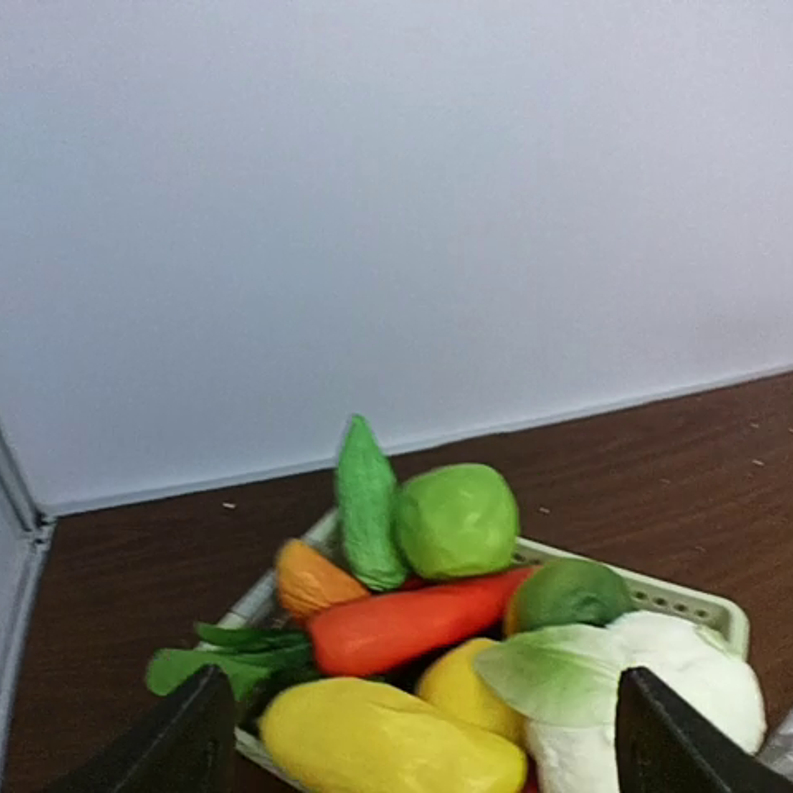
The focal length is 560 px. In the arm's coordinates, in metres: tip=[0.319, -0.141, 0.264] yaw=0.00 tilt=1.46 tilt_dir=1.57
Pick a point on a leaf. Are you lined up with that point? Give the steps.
Leaf: pixel (557, 673)
Where the gripper would land if lowered vertically: below the image
Offset right in the image: about 0.054 m
Offset up in the image: about 0.072 m
Image right, in the arm's axes = (cos(yaw), sin(yaw)) = (cos(0.00), sin(0.00)) = (1.000, 0.000)
Image up, in the arm's axes = (-sin(yaw), cos(yaw)) = (0.000, 1.000)
Move = offset right * image right + offset up * image up = 0.054 * (1.000, 0.000) + 0.072 * (0.000, 1.000) = (0.054, 0.072) m
Target = tip + move = (0.319, -0.141) + (0.054, 0.072) = (0.373, -0.069) m
Distance to move = sqrt(0.054^2 + 0.072^2) = 0.090 m
Lined up (within 0.02 m)? 0.090 >= 0.02, so no
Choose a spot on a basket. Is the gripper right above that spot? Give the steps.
Basket: pixel (653, 595)
Where the gripper would land if lowered vertically: below the image
Offset right in the image: about 0.147 m
Offset up in the image: about 0.169 m
Image right, in the arm's axes = (cos(yaw), sin(yaw)) = (cos(0.00), sin(0.00)) = (1.000, 0.000)
Image up, in the arm's axes = (-sin(yaw), cos(yaw)) = (0.000, 1.000)
Move = offset right * image right + offset up * image up = 0.147 * (1.000, 0.000) + 0.169 * (0.000, 1.000) = (0.147, 0.169) m
Target = tip + move = (0.319, -0.141) + (0.147, 0.169) = (0.466, 0.028) m
Distance to move = sqrt(0.147^2 + 0.169^2) = 0.224 m
Lined up (within 0.02 m)? 0.224 >= 0.02, so no
